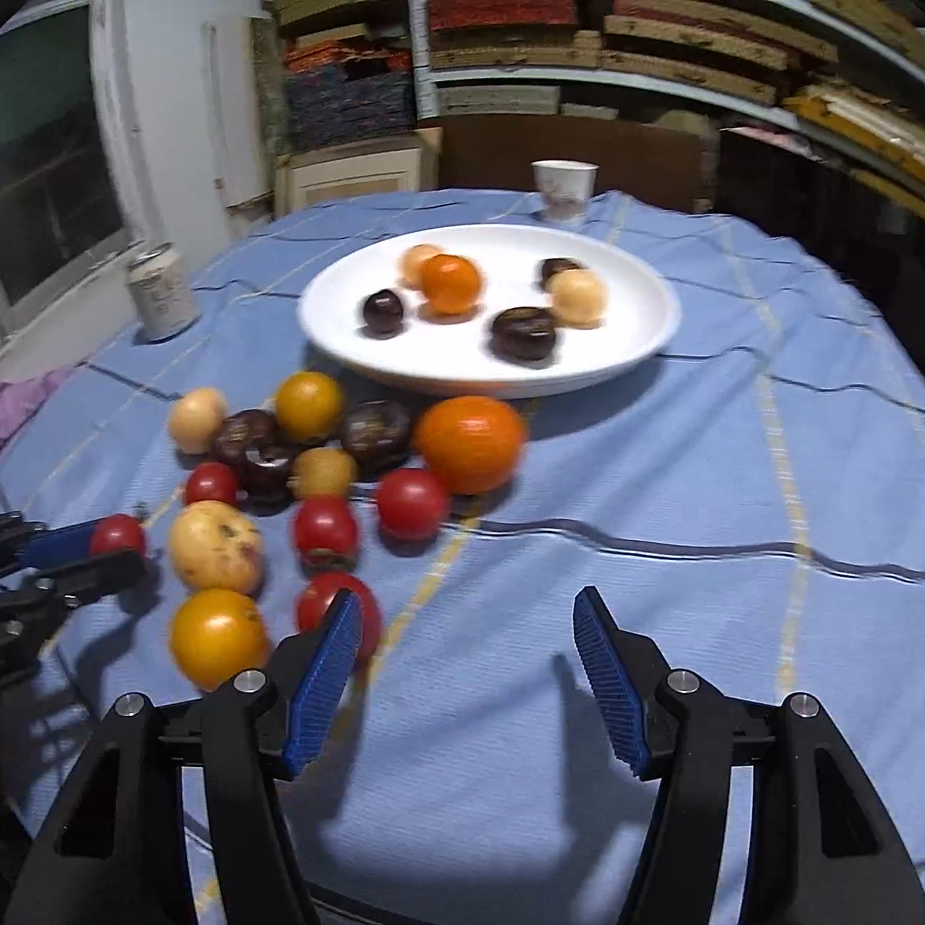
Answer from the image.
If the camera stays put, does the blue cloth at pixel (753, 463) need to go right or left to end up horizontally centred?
left
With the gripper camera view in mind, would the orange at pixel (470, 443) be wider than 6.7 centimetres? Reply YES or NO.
NO
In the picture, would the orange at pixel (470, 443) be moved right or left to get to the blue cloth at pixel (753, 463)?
right
